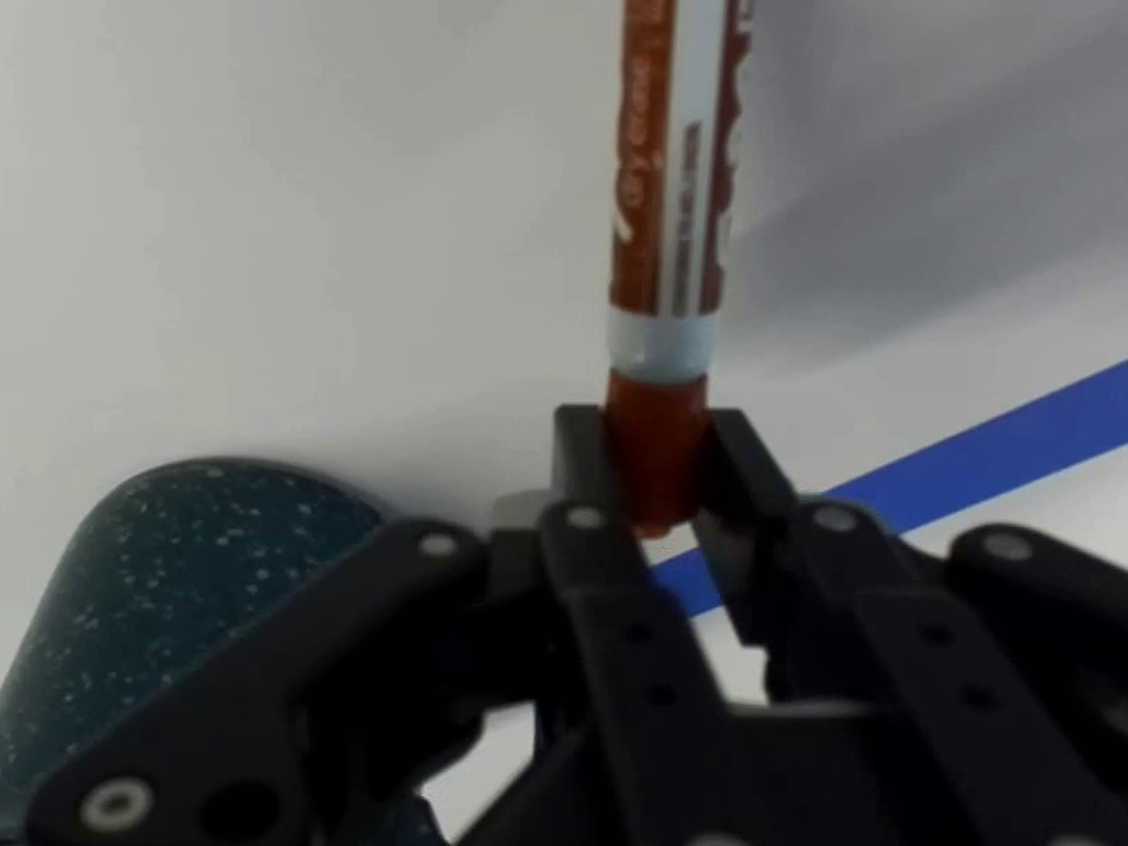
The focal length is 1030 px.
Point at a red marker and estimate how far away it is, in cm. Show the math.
Location: (659, 397)
Opposite edges: (615, 188), (731, 197)
Span in pixels = √((731 - 615)² + (197 - 188)²) = 116 px
True span ≈ 1.6 cm
Distance from the camera = focal length × true span / span in pixels = 1030 × 1.6 / 116 = 14.2 cm
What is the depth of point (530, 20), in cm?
16.7
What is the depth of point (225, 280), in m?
0.207
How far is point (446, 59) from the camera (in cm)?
17.2
